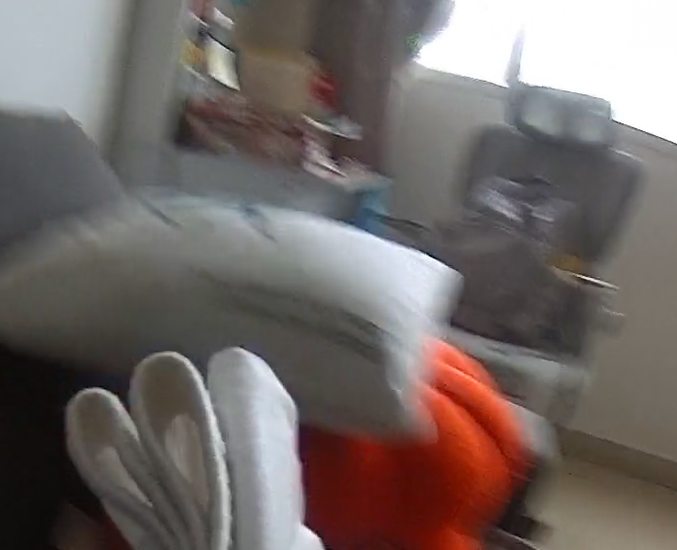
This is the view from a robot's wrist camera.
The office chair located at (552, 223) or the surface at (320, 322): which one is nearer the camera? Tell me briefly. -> Going with the surface at (320, 322).
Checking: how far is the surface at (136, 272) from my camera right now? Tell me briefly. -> 534 mm from the camera.
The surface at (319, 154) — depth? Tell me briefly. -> Roughly 1368 mm.
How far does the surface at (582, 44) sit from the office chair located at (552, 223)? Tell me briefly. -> Close to 865 mm.
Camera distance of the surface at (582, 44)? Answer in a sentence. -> The surface at (582, 44) sits about 2200 mm away.
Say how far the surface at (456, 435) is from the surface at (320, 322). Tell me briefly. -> roughly 170 mm
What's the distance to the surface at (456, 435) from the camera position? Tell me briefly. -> 592 mm.
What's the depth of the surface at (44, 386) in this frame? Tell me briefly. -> Looks like 594 mm.
